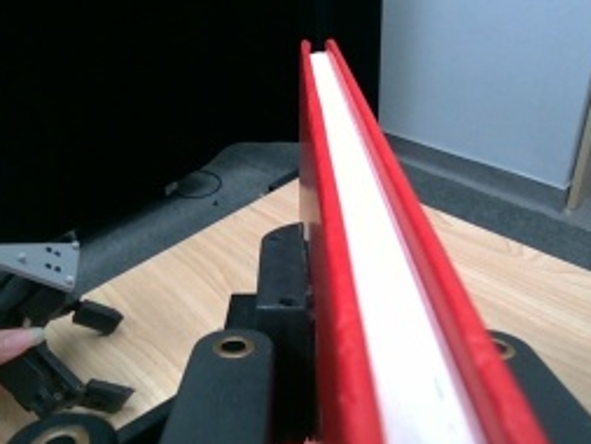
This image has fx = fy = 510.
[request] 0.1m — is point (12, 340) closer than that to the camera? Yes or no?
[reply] no
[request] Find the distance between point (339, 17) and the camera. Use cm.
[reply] It's 152.0cm away.
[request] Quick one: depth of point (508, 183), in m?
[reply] The camera is 1.661m from point (508, 183).
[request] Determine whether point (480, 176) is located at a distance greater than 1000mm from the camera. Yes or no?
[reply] yes
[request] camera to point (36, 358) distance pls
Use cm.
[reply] It's about 36.5cm away.
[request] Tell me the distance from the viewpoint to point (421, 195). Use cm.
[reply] Estimated at 172.5cm.
